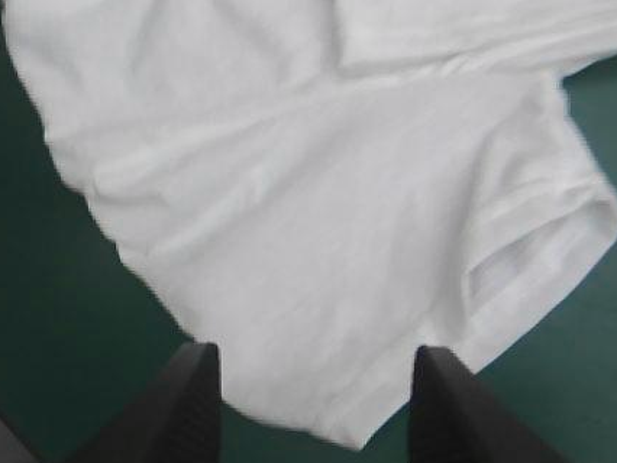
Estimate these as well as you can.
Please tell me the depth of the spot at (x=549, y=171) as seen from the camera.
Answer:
It's roughly 0.281 meters from the lens.
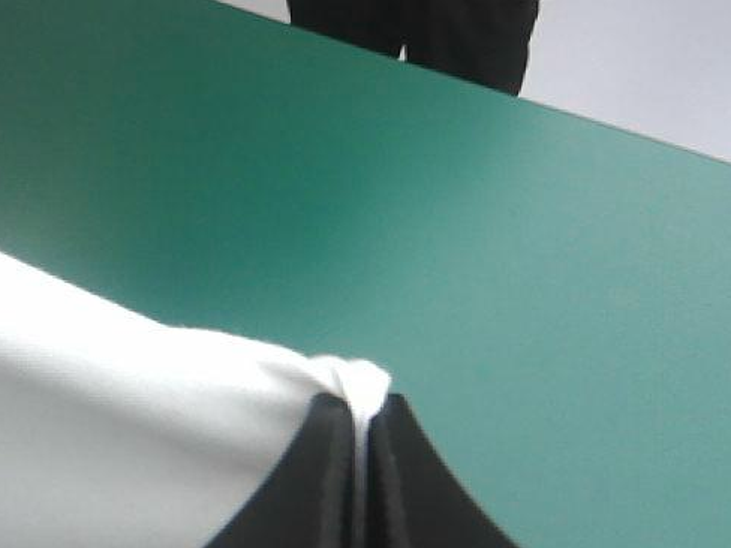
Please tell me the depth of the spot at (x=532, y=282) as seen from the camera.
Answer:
It's roughly 0.590 meters from the lens.
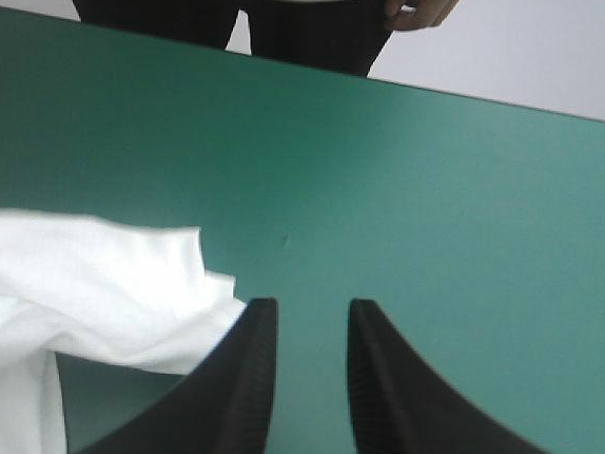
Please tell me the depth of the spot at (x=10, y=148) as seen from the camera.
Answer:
It's roughly 0.321 meters from the lens.
